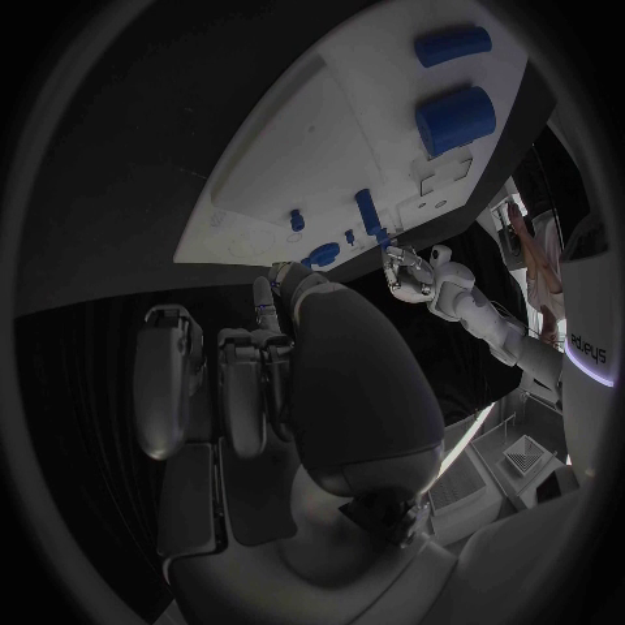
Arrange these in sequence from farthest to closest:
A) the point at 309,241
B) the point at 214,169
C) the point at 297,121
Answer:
the point at 309,241 > the point at 214,169 > the point at 297,121

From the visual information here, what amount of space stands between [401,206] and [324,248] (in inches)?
5.55

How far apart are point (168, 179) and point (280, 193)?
88 millimetres

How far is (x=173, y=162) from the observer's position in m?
0.082

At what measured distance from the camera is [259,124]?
0.249 feet

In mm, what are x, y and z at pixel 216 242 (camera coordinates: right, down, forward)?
(-103, -63, 179)

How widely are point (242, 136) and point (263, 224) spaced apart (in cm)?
10.0

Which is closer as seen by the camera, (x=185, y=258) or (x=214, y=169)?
(x=214, y=169)

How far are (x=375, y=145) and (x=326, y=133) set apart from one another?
6.2 centimetres

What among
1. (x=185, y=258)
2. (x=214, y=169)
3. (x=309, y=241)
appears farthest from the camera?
(x=309, y=241)

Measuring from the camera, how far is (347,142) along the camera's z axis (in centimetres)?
9.8

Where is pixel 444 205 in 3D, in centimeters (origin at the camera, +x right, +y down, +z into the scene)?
(25.7, -16.1, 24.9)

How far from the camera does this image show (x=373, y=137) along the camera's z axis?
4.33 inches

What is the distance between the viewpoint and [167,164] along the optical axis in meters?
0.081

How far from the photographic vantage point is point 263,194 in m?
0.121

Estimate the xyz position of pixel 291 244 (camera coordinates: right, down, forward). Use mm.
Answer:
(-25, -81, 254)

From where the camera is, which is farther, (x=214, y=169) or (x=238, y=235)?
(x=238, y=235)

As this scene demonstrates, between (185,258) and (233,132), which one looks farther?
(185,258)

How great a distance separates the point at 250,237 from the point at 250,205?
0.246 ft

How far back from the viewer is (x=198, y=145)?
0.082m

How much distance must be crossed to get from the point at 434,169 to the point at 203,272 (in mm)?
320

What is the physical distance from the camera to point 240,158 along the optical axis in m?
0.087

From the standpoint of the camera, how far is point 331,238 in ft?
0.936
